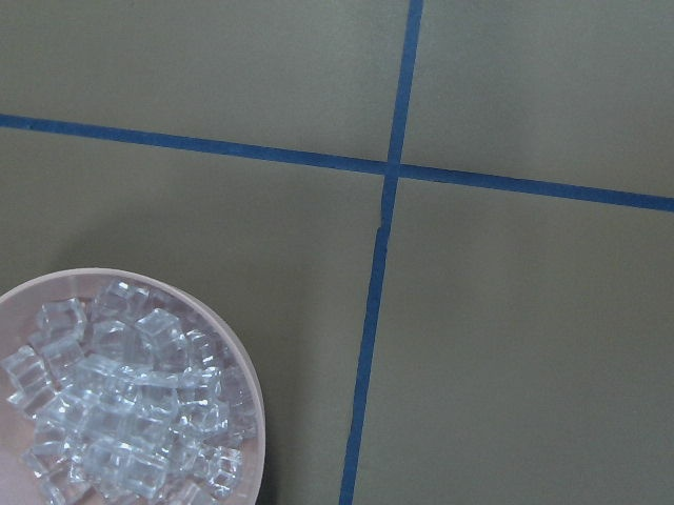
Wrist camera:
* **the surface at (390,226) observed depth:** 0.370 meters
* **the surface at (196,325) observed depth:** 0.324 meters
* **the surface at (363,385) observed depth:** 0.371 meters
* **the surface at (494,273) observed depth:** 0.365 meters
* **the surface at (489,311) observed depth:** 0.366 meters
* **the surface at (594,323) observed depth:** 0.361 meters
